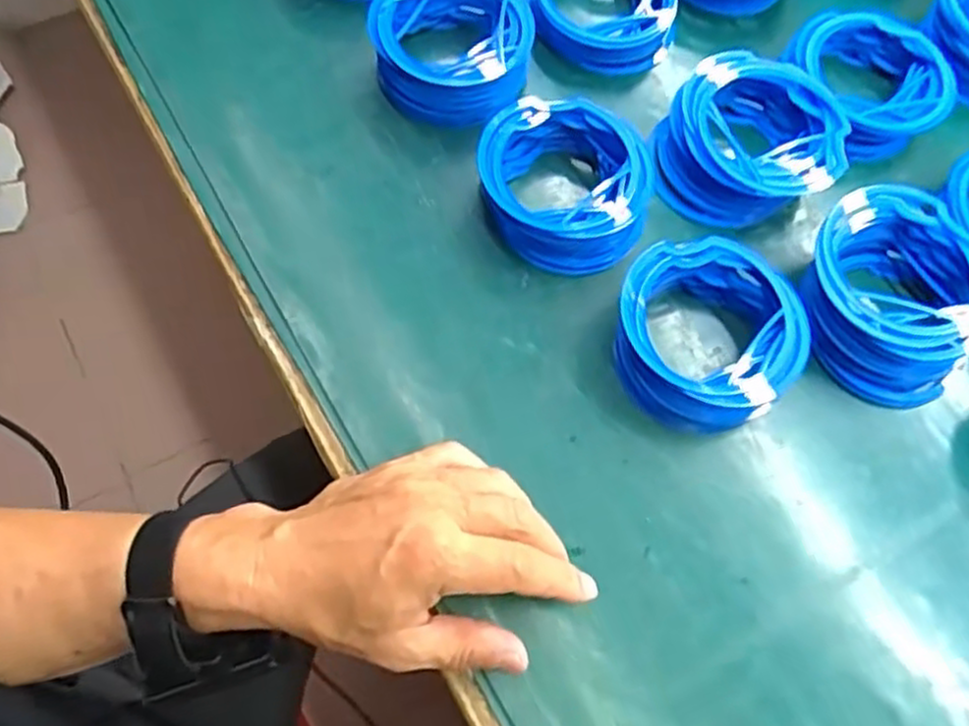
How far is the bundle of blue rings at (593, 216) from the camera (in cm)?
44.8
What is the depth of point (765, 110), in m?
0.449
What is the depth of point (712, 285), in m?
0.404
